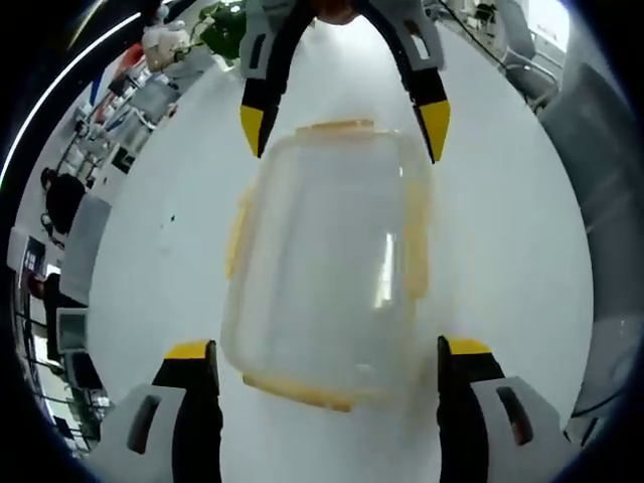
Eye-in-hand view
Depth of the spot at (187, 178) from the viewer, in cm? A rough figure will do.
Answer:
31
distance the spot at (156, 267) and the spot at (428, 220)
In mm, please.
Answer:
377
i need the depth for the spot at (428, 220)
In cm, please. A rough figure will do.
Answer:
17
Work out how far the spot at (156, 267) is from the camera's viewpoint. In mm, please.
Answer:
260
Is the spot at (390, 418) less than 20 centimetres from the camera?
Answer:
yes
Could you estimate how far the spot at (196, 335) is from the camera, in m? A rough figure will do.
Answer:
0.20
